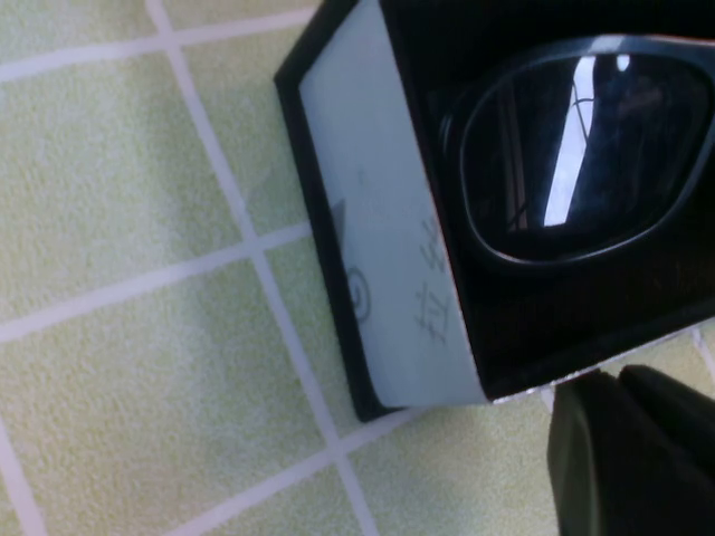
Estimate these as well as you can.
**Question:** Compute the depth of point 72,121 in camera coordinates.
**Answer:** 11.6 centimetres

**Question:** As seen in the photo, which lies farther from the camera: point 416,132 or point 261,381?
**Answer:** Point 261,381

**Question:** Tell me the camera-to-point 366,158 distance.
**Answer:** 10.8 centimetres

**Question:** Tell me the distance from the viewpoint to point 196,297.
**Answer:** 11.8 centimetres

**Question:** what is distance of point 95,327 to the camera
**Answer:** 11.1 centimetres

